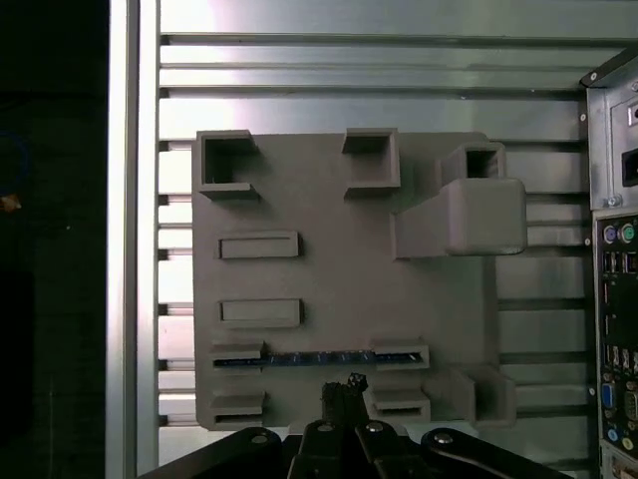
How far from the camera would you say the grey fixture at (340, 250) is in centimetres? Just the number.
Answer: 28.2
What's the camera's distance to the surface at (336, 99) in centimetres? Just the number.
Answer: 29.3
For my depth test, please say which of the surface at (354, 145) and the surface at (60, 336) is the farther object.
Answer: surface at (60, 336)
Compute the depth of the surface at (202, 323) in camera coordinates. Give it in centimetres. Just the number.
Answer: 27.8
